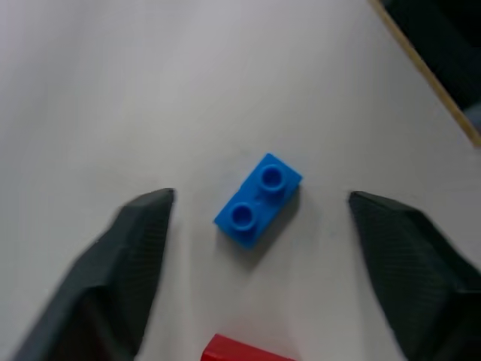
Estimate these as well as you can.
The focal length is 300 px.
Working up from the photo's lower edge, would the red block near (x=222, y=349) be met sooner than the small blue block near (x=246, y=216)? yes
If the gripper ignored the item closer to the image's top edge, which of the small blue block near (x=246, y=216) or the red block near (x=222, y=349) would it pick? the red block
